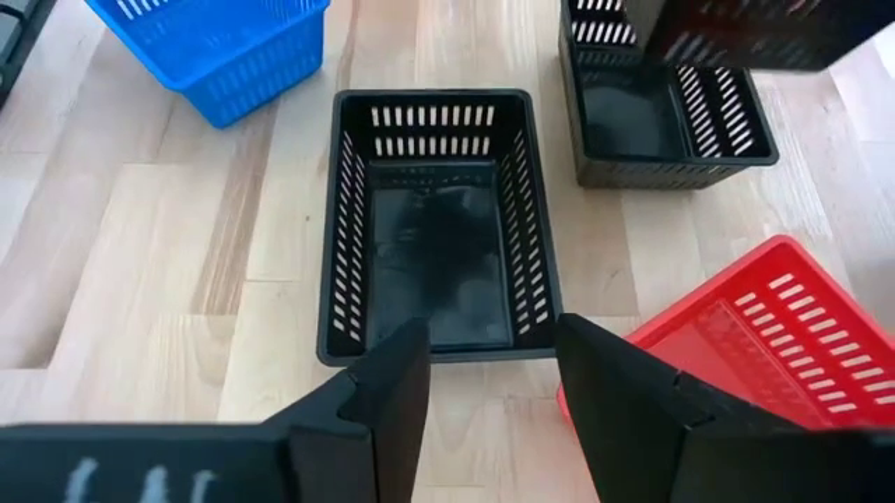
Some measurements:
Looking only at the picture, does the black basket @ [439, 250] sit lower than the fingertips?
No.
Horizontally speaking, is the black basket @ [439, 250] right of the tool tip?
No.
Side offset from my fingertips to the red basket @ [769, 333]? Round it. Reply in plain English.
Relative to the jaws, the side-to-side position of the red basket @ [769, 333] is 17 cm to the right.
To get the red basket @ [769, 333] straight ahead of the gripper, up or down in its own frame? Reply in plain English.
In gripper coordinates, pointing straight at the red basket @ [769, 333] requires the gripper to move down.
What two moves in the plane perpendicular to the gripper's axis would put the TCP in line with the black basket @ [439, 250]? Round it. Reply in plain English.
In the end effector's frame, pointing the fingers straight at the black basket @ [439, 250] calls for a shift of 2 cm to the left and 4 cm down.
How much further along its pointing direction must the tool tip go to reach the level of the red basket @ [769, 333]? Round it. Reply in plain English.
The approach depth from the fingertips to the red basket @ [769, 333] is about 12 cm.
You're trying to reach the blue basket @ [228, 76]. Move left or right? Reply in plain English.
With the gripper as reference, the blue basket @ [228, 76] sits to the left.
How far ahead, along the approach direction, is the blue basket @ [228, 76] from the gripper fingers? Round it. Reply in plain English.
The blue basket @ [228, 76] lies ahead of the gripper tips, along the gripper axis, by 19 cm.
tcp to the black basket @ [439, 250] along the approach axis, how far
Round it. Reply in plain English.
For the fingertips to be even with the black basket @ [439, 250], the arm must advance 16 cm.
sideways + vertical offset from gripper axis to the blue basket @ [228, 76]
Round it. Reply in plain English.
Aligning the claw with the blue basket @ [228, 76] in the gripper frame takes 14 cm to the left and 6 cm up.
